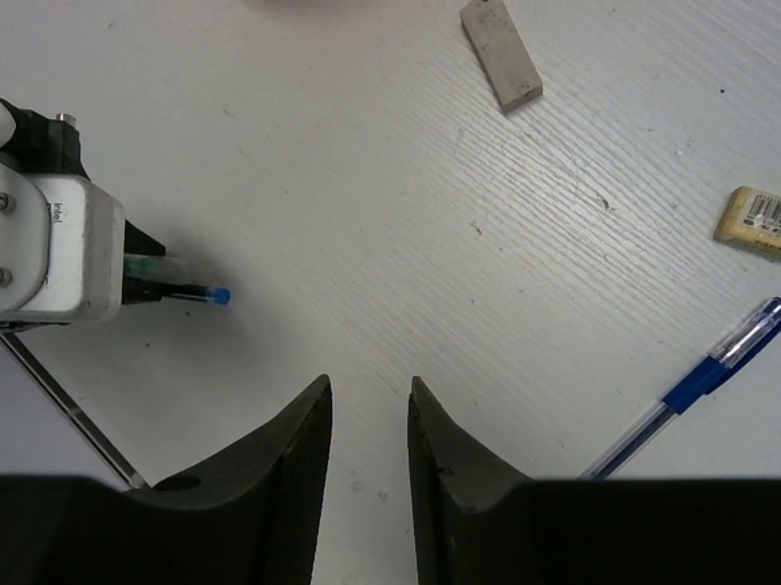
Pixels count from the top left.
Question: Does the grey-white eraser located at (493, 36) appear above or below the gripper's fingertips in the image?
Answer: above

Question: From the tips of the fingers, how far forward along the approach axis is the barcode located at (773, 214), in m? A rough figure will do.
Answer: 0.10 m

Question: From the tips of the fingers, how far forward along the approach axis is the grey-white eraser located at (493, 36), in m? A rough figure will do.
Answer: 0.19 m

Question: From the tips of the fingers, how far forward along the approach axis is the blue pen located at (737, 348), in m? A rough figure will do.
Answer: 0.06 m

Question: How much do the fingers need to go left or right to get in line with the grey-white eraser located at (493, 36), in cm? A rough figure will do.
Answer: right: 5 cm

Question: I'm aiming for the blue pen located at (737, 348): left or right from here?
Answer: right

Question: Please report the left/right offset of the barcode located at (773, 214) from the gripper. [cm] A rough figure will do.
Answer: right: 17 cm

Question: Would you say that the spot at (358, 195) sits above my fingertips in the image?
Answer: yes

